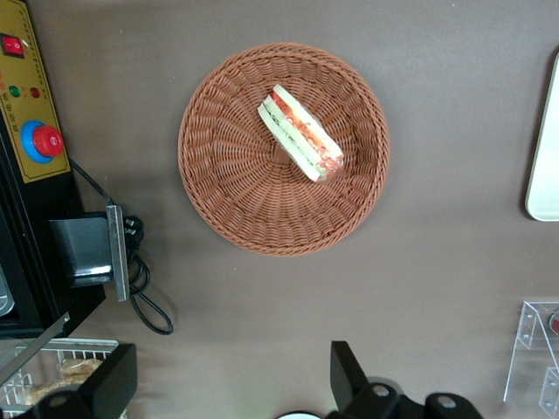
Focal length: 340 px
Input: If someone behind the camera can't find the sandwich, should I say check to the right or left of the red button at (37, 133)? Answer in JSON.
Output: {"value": "right"}
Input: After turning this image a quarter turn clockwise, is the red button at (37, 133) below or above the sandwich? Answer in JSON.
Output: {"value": "above"}
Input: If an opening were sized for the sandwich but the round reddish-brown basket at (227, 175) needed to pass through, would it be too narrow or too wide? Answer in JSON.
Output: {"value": "too narrow"}
